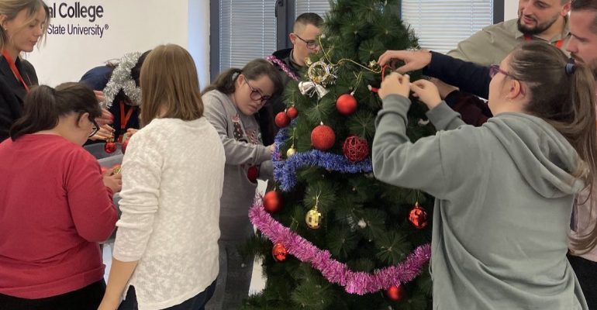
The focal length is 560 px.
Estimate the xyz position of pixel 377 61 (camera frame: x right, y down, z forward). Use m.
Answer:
(0.24, -0.28, 1.69)

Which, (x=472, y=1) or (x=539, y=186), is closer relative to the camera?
(x=539, y=186)

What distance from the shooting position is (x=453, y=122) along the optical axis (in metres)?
1.50

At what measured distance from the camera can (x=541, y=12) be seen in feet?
7.95

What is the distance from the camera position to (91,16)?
5.39m

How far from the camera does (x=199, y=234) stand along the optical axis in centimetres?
183

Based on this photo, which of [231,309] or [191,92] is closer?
[191,92]

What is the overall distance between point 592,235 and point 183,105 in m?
1.27

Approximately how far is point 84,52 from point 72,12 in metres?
0.43

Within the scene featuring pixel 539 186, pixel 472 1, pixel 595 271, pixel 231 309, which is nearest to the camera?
pixel 539 186

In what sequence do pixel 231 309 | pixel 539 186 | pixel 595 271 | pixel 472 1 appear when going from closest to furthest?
1. pixel 539 186
2. pixel 595 271
3. pixel 231 309
4. pixel 472 1

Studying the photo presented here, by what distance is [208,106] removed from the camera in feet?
7.76

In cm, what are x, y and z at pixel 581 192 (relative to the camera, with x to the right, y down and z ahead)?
(80, 11, 156)

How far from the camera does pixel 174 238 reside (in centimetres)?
175

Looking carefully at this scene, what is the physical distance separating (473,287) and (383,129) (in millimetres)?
441

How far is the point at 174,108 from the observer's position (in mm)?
1765

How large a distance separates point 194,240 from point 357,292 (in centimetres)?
55

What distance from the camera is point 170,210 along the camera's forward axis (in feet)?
5.69

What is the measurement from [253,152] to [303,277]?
0.65 meters

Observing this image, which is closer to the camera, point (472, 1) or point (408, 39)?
point (408, 39)

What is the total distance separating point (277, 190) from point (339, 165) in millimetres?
335

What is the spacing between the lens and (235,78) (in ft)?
8.13

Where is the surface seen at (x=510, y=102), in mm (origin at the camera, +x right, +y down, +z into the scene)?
(537, -133, 1409)
